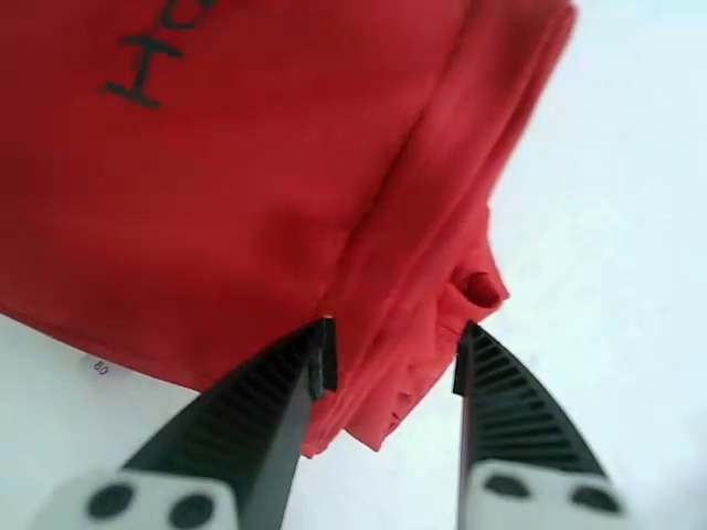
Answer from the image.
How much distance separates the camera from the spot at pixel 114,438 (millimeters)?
approx. 196 millimetres
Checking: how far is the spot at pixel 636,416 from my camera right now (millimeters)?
approx. 187 millimetres
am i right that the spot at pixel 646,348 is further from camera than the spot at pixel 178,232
yes
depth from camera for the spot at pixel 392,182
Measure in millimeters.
approx. 147 millimetres
